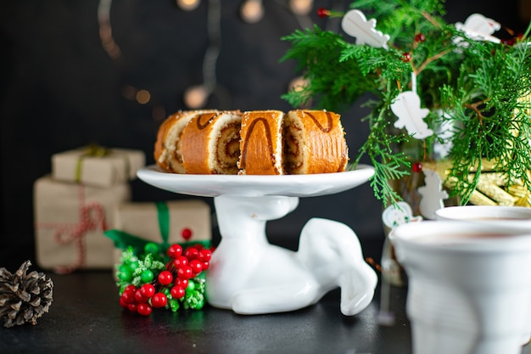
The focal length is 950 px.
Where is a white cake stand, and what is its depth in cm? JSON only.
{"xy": [270, 263], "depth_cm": 106.3}
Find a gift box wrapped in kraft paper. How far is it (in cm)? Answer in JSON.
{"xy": [160, 224], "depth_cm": 121.3}
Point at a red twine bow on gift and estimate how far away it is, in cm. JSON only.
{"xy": [78, 230], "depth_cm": 126.4}
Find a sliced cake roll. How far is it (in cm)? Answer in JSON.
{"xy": [261, 143], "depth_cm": 101.9}
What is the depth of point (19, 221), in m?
1.481
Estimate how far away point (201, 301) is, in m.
1.066
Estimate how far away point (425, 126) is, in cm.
107.3
